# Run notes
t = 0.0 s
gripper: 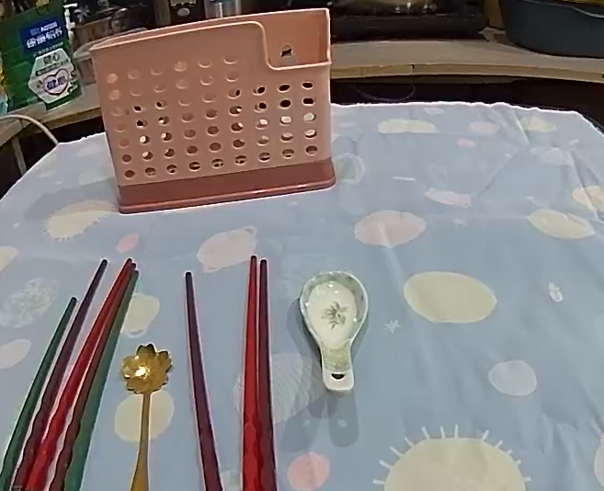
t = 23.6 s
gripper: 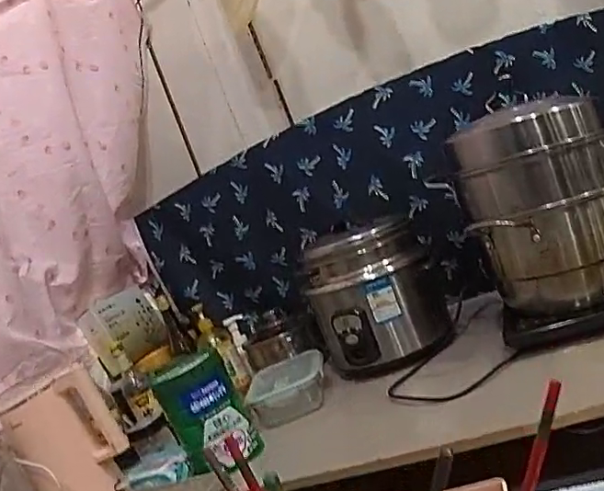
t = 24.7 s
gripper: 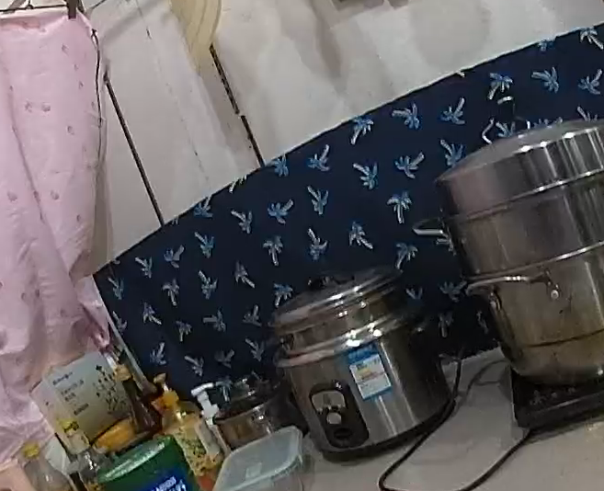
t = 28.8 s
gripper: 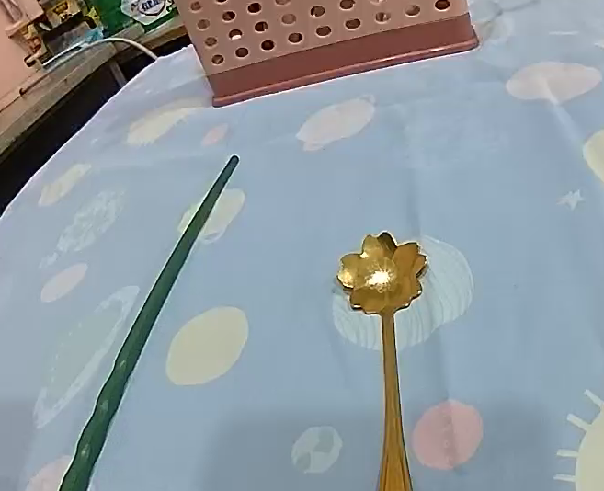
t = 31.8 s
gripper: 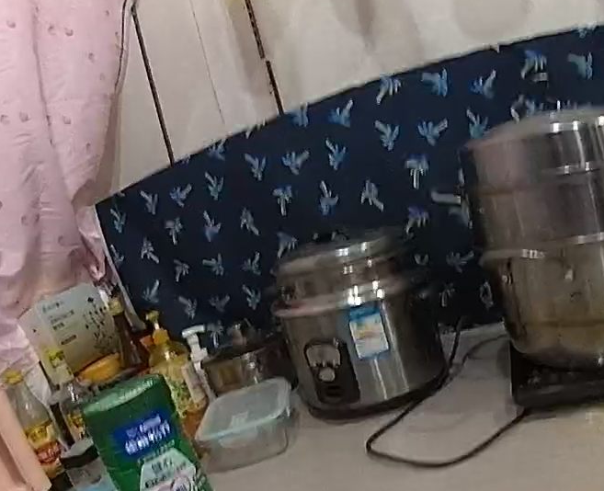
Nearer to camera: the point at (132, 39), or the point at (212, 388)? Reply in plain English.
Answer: The point at (212, 388), by the look of it.
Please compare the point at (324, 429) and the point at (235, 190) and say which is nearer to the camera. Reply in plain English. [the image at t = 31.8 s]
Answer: The nearer one is the point at (324, 429).
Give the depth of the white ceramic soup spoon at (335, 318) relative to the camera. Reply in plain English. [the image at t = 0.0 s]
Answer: 314 millimetres or so.
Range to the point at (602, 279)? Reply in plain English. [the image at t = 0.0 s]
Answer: Approximately 325 millimetres.
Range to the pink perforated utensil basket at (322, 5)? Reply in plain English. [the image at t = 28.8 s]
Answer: 345 millimetres or so.
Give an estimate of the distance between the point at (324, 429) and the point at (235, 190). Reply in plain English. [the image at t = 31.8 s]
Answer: Just about 539 millimetres.
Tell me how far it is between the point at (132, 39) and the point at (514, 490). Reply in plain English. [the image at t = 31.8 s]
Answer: Looks like 1282 millimetres.
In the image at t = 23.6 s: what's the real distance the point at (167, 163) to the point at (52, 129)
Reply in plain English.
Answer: approx 373 millimetres
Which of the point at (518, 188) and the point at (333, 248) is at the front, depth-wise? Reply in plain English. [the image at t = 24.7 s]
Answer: The point at (518, 188).
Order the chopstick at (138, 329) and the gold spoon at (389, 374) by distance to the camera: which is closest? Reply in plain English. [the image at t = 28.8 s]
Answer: The gold spoon, by the look of it.
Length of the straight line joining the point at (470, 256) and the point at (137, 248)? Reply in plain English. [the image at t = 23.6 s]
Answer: Roughly 836 millimetres.
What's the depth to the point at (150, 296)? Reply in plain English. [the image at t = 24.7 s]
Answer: That's 1272 millimetres.
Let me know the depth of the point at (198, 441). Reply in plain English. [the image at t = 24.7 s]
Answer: 1034 millimetres or so.
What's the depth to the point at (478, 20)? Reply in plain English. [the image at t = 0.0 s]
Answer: It's 931 millimetres away.
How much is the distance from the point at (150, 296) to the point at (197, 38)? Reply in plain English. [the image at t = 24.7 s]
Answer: Around 575 millimetres.
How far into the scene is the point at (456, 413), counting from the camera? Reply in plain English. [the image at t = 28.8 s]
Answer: Its depth is about 137 millimetres.
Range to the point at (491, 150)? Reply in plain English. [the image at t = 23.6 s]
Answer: I'd say 820 millimetres.
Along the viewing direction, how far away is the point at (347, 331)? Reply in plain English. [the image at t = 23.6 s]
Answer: I'd say 1009 millimetres.
